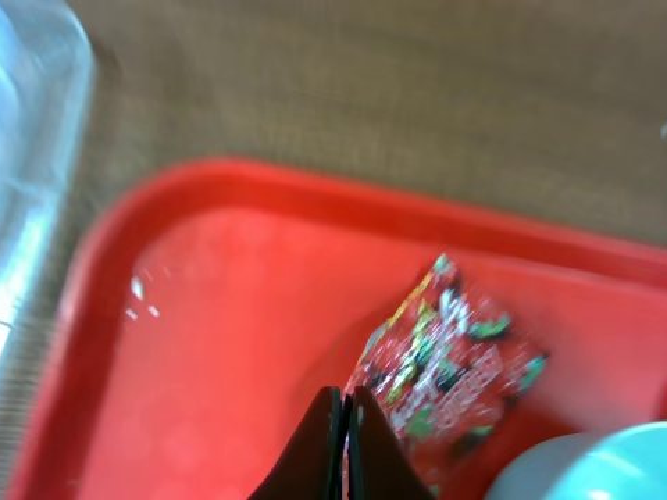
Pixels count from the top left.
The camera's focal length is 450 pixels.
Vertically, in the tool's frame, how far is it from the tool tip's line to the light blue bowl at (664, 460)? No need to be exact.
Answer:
6cm down
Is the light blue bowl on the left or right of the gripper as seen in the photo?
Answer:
right
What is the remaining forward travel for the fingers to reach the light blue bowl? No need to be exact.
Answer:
3cm
